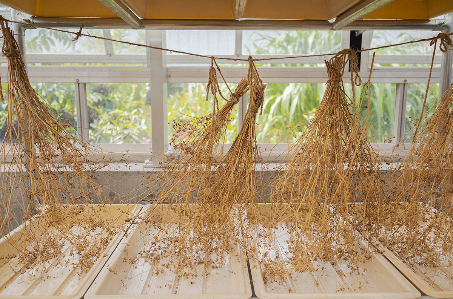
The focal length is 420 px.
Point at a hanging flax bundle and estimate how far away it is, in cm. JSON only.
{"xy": [321, 185], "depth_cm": 106.0}
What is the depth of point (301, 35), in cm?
184.1
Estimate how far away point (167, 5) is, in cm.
120.9
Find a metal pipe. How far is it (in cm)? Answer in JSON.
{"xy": [246, 23], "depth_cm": 124.6}
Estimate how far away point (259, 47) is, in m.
1.851
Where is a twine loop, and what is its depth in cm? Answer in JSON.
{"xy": [253, 74], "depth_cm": 110.0}
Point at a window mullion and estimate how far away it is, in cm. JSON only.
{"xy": [157, 95], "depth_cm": 157.2}
